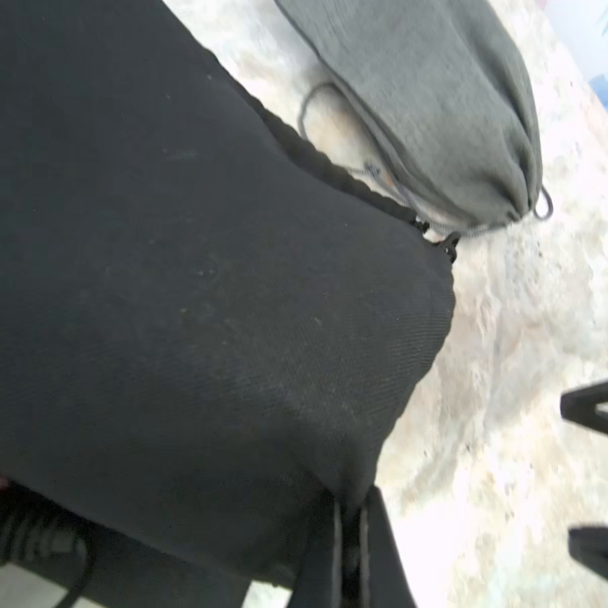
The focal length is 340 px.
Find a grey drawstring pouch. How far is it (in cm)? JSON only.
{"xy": [438, 105], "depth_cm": 22.8}
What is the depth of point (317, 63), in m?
0.27
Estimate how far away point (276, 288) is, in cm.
11.6
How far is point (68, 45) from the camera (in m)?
0.13
